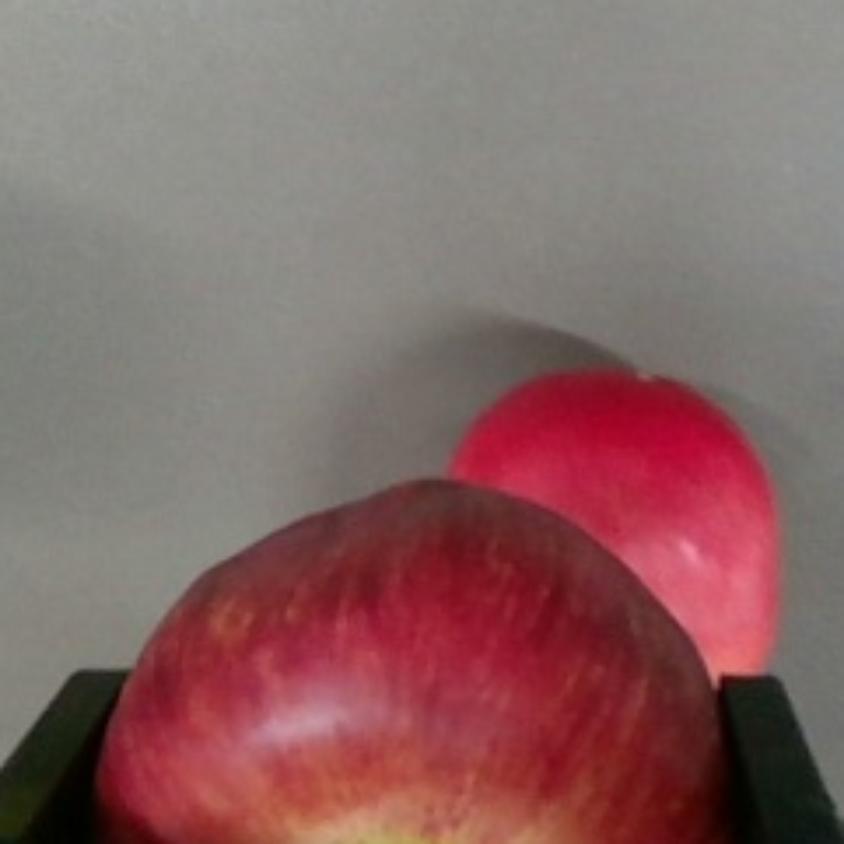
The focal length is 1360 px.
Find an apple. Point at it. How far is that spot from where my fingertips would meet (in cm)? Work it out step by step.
Where the fingertips would meet: pixel (423, 776), depth ~ 16.4 cm
Apple: pixel (414, 789), depth ~ 12.5 cm
Forward = object depth - fingertip depth = 12.5 - 16.4 = -3.9 cm
Right of the fingertips ~ 0.2 cm
Down from the fingertips ~ -1.4 cm
Straight-line distance = sqrt(forward**2 + right**2 + down**2) = sqrt((-3.9)**2 + 0.2**2 + (-1.4)**2) = 4.1 cm
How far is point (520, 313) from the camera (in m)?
0.320
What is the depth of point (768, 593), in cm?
26.9
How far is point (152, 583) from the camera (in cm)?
32.7
